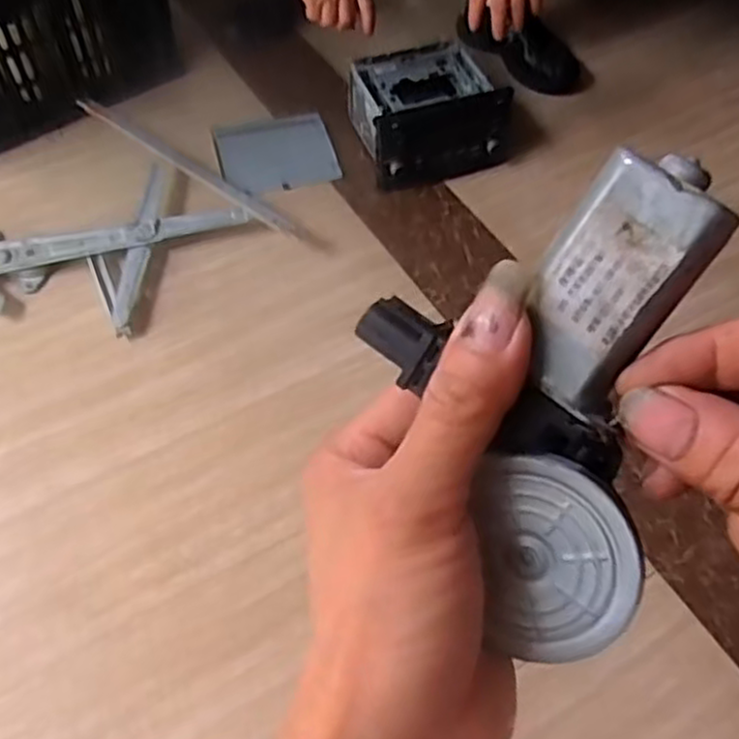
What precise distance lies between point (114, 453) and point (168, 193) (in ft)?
1.402

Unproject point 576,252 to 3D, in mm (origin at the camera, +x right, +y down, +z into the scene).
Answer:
(55, -31, 199)

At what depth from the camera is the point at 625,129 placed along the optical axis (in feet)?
3.995

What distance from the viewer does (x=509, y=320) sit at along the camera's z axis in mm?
198

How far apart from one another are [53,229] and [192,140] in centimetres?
25.3

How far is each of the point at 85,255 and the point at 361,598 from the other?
37.43 inches

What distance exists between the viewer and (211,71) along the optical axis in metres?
1.303

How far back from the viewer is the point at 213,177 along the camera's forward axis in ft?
3.641

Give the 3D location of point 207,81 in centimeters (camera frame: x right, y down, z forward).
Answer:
(-27.9, -49.6, 128.5)

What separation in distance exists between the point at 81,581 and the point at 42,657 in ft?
0.265

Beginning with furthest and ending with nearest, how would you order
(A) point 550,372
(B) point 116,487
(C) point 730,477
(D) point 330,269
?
(D) point 330,269 → (B) point 116,487 → (A) point 550,372 → (C) point 730,477

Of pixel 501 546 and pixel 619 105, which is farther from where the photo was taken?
pixel 619 105

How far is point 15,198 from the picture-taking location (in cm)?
115.3

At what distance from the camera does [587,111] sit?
4.029 ft

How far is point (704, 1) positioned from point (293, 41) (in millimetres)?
708

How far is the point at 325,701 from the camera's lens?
0.660 feet

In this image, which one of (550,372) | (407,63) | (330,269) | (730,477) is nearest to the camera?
(730,477)

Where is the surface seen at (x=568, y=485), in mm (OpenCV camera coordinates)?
(56, 33, 212)

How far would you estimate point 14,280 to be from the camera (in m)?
1.036

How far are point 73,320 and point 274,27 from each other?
22.64 inches

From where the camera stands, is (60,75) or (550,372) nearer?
(550,372)

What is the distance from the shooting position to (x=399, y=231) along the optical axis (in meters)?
1.086

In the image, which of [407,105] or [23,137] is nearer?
[407,105]
